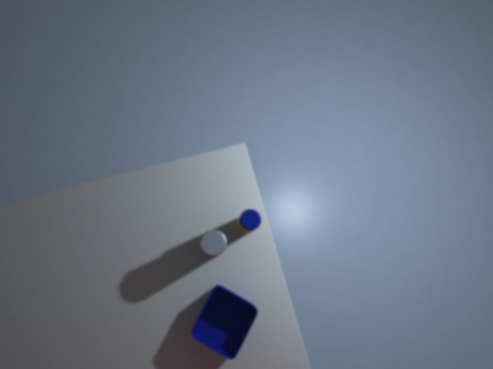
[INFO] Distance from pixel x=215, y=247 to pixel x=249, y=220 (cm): 10.6
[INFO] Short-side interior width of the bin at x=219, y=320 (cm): 12.1
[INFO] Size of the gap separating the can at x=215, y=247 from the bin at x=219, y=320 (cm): 7.3
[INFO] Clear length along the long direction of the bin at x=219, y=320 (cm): 13.6
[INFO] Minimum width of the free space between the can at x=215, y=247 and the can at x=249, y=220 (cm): 4.8
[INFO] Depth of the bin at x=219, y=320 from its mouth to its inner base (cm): 6.0
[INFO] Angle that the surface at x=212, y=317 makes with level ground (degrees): 0
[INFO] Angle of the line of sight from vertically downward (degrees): 12
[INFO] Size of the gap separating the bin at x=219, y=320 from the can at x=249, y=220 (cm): 15.1
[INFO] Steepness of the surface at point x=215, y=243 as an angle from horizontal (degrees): 0
